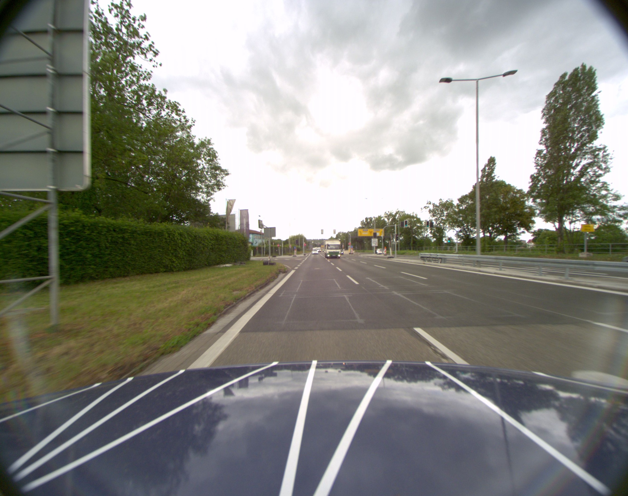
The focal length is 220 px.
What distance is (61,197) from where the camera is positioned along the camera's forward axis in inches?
146

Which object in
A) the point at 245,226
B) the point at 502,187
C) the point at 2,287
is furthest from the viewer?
the point at 502,187

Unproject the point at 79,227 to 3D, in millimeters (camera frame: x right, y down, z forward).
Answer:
(-8845, -849, 8272)

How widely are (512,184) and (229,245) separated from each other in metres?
49.6

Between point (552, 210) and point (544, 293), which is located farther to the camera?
point (552, 210)

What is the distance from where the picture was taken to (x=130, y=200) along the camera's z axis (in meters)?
14.5

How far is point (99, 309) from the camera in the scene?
5.60 meters

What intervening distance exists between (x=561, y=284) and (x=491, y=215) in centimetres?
3472

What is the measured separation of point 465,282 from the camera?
9.69 meters

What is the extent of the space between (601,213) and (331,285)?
37.5m

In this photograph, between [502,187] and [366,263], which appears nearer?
[366,263]

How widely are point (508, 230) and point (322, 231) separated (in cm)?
3718

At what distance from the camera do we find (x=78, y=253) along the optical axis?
27.3ft

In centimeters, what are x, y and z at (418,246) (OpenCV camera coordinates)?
(3627, -135, 7758)

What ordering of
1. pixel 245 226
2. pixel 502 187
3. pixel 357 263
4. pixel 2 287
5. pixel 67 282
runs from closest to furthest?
1. pixel 2 287
2. pixel 67 282
3. pixel 357 263
4. pixel 245 226
5. pixel 502 187

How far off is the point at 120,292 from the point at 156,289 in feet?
3.44

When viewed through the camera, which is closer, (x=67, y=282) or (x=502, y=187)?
(x=67, y=282)

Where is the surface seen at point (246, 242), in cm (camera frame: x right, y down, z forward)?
(-792, -87, 2521)

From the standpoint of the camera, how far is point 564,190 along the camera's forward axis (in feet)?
82.8

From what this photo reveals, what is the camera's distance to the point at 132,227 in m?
10.6

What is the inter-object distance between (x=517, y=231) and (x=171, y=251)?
162ft

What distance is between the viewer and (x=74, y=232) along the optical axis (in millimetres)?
8300

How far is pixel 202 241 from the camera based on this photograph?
632 inches
